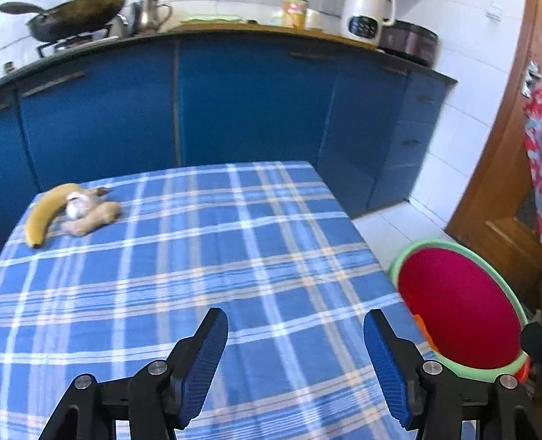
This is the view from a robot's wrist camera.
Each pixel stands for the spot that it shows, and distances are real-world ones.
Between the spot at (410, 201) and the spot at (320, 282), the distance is 1419 millimeters.
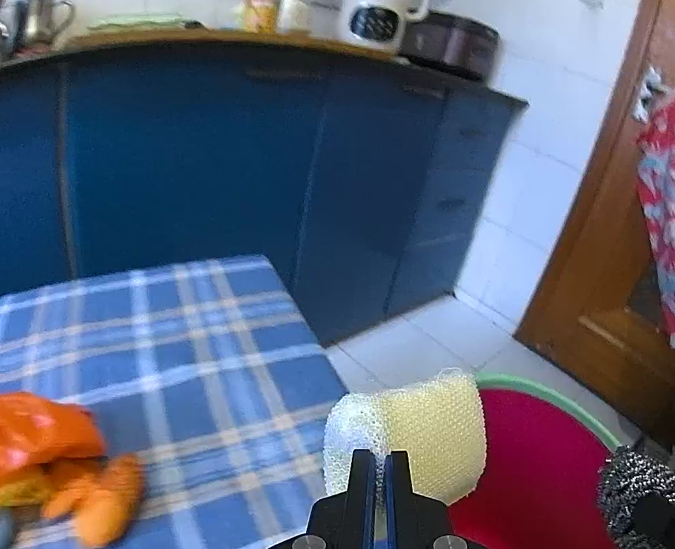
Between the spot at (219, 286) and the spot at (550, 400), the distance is 355 millimeters.
